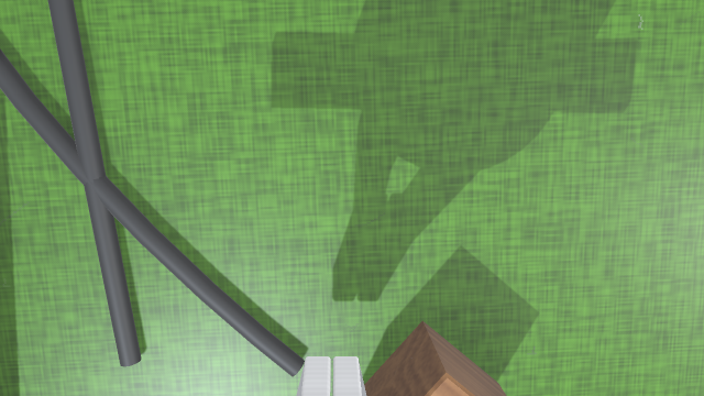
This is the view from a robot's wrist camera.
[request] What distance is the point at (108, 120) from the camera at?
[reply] around 157 millimeters
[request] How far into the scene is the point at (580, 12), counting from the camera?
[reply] around 157 millimeters
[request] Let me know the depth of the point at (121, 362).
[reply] around 163 millimeters
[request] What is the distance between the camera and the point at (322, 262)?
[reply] around 167 millimeters
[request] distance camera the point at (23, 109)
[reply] around 148 millimeters
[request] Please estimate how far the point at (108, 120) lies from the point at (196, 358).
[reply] around 88 millimeters
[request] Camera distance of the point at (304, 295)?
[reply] around 168 millimeters
